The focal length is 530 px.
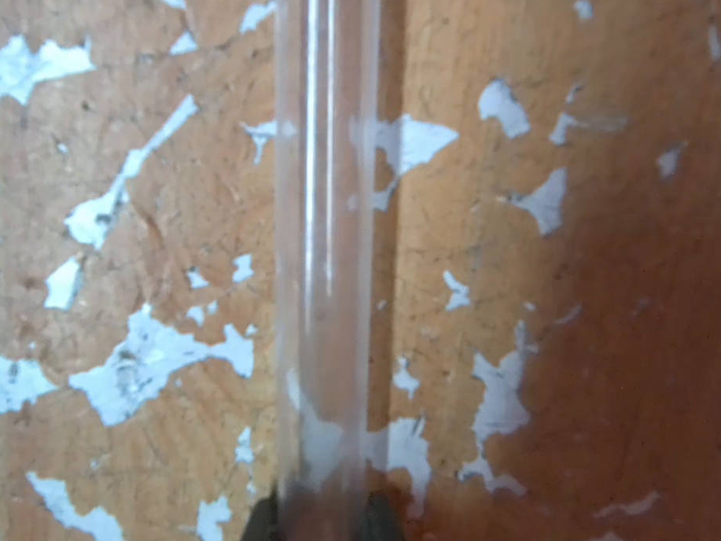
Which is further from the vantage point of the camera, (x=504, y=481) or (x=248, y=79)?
(x=504, y=481)

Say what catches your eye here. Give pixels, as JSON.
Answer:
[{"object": "clear test tube", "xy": [329, 171]}]

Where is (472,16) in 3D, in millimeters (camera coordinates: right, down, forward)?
(16, -35, 76)

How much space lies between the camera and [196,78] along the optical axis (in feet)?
0.250

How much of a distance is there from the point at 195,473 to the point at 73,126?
0.200ft

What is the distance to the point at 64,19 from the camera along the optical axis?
0.072 meters

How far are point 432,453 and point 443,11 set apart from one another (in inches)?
2.75

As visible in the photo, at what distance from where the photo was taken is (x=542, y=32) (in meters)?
0.077

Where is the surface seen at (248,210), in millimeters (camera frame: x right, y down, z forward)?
(-18, -9, 83)

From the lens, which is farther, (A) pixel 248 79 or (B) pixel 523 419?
(B) pixel 523 419

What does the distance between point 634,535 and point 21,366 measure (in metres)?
0.116

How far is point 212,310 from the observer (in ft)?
0.290

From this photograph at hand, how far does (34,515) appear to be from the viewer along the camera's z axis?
10.0 centimetres

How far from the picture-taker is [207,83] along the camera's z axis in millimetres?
77

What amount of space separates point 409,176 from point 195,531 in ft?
0.243

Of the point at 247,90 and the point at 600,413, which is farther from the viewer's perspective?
the point at 600,413

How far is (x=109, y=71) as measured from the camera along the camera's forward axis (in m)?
0.075

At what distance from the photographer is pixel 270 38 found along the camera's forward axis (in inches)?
2.95
